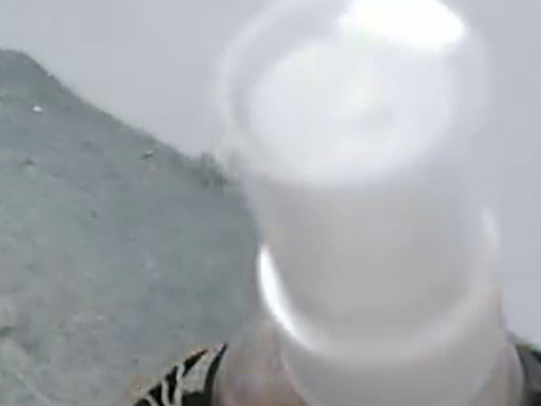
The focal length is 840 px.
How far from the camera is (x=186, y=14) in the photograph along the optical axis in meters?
0.654

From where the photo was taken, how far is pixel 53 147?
0.652m

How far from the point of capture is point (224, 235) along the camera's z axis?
1.913ft

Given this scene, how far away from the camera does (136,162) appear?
2.156 ft

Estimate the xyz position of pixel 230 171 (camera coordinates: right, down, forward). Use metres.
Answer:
(-0.031, -0.024, 0.670)

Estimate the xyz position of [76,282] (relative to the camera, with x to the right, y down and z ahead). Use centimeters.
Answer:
(-10.8, 4.5, 50.1)

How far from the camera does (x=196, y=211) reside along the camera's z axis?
23.89 inches

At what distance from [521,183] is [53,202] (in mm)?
302

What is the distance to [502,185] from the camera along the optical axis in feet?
1.734

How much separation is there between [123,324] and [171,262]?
7.5cm

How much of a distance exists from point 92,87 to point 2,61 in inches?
3.84

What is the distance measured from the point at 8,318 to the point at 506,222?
29.6 centimetres

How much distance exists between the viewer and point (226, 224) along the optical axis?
59.8 cm

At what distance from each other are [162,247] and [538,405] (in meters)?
0.457

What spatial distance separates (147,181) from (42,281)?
15.5cm

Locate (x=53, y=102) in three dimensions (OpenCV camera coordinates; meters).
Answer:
(-0.174, -0.082, 0.726)

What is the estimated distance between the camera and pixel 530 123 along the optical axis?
0.506 m

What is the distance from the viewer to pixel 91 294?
494 mm
